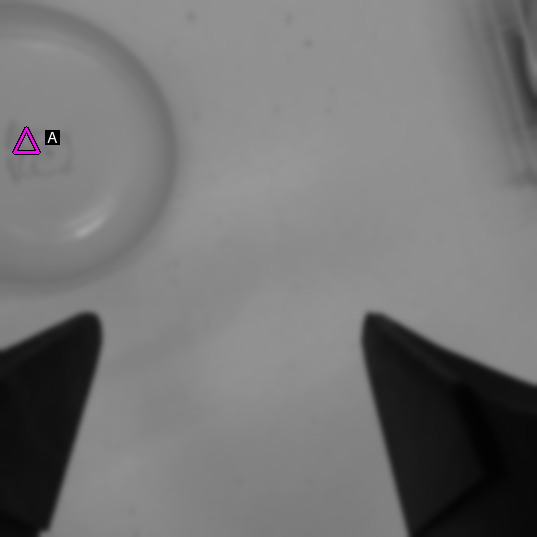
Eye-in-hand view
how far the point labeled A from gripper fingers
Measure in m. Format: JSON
{"value_m": 0.266}
